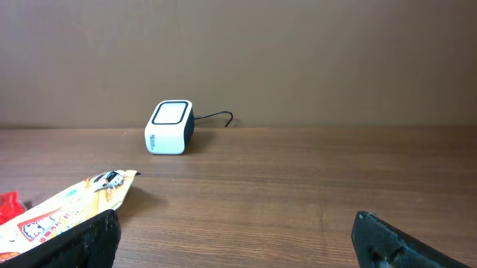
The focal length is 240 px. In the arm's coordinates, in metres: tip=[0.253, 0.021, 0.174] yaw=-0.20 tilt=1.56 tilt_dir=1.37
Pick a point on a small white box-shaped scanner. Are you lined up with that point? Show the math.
Small white box-shaped scanner: at (169, 127)
Going straight down, the gripper lands: below the image
Offset right in the image ≈ -0.152 m
Offset up in the image ≈ 0.397 m
Image right, in the arm's axes = (cos(yaw), sin(yaw)) = (cos(-0.20), sin(-0.20)) = (0.980, -0.199)
Image up, in the arm's axes = (-sin(yaw), cos(yaw)) = (0.199, 0.980)
Move = offset right * image right + offset up * image up = -0.152 * (0.980, -0.199) + 0.397 * (0.199, 0.980) = (-0.070, 0.419) m
Target = tip + move = (0.253, 0.021) + (-0.070, 0.419) = (0.183, 0.440) m
Distance to move = sqrt((-0.070)^2 + 0.419^2) = 0.425 m
Lined up (within 0.02 m)? 0.425 >= 0.02, so no
